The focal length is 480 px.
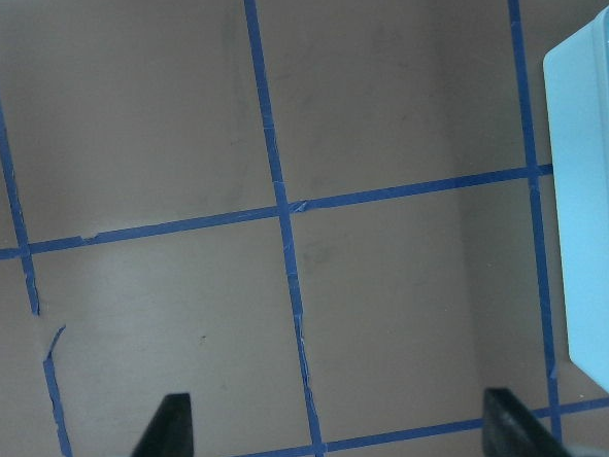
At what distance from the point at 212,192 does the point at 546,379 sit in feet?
1.236

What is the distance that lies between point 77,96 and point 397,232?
322mm

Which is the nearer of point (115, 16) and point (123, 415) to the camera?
point (115, 16)

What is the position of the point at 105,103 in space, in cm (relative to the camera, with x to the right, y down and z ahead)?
(-18.2, -11.5, 43.5)

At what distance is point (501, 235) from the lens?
0.457 metres

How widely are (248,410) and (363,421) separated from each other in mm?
114

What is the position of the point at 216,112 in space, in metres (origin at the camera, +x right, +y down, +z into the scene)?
(-0.081, -0.107, 0.438)

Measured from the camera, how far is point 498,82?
0.441 metres

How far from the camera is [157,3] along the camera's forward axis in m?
0.425

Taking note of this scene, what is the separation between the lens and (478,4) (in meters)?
0.432

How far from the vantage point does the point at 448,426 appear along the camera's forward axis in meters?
0.479

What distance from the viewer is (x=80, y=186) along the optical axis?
44.3 cm

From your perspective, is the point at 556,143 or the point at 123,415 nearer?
the point at 556,143

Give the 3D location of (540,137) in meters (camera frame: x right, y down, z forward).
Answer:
(0.222, -0.086, 0.447)

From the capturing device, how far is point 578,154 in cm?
40.2

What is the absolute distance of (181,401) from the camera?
0.456 ft

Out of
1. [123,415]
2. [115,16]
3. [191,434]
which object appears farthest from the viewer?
[123,415]

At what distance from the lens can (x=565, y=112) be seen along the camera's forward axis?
1.353 ft

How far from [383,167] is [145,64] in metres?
0.238

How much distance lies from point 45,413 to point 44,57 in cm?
34.1

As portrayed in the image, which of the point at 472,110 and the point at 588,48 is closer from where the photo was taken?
the point at 588,48

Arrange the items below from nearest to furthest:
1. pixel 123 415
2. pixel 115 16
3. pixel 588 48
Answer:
pixel 588 48
pixel 115 16
pixel 123 415

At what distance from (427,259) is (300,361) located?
15.8 cm
